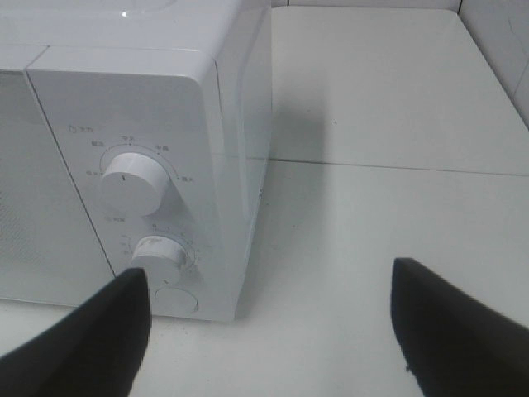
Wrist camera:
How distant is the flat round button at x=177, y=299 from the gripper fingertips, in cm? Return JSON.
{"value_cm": 23.7}

